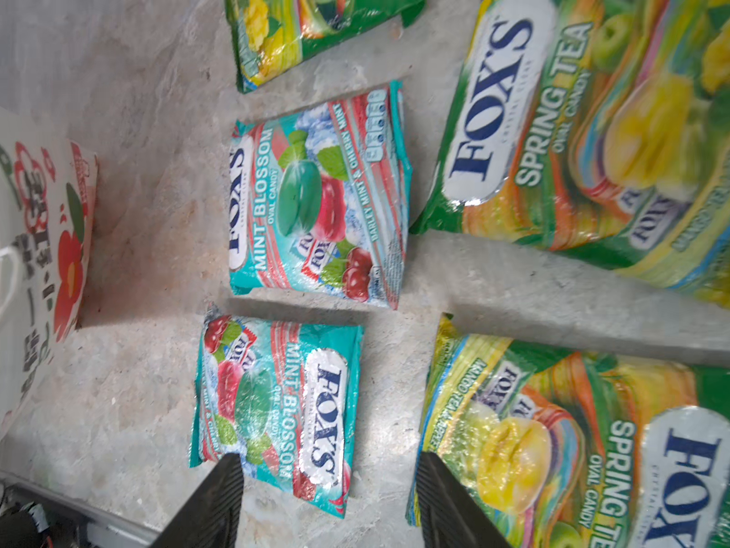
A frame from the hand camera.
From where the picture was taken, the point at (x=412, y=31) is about 225 mm away.
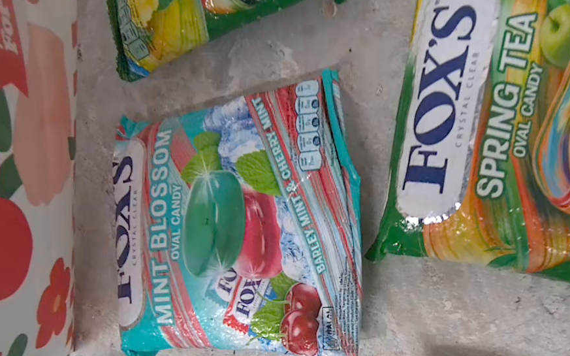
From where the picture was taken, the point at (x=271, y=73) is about 276 mm away.
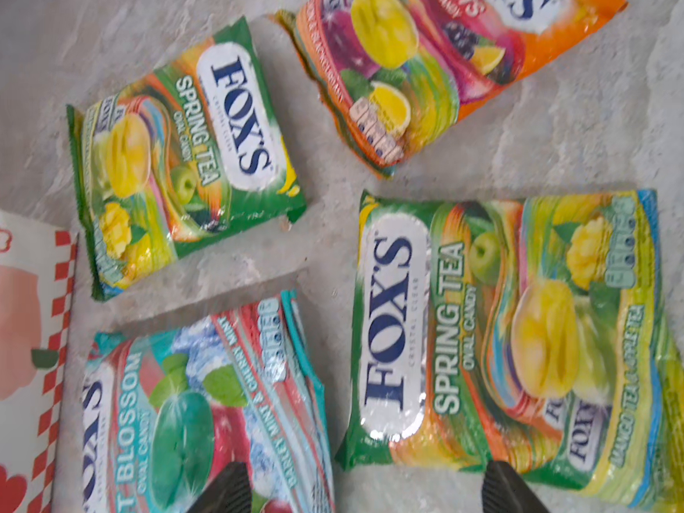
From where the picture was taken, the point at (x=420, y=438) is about 170 mm away.
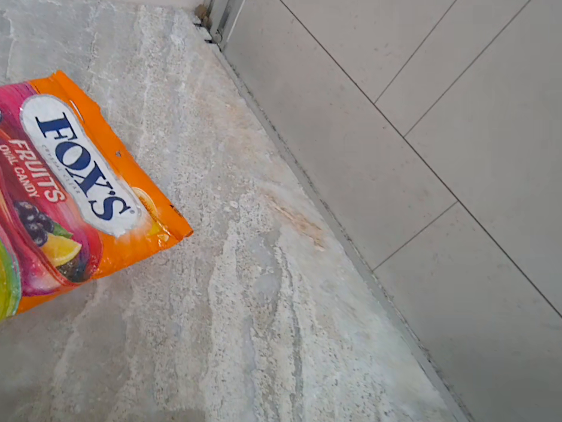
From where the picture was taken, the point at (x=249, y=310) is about 235 mm away.
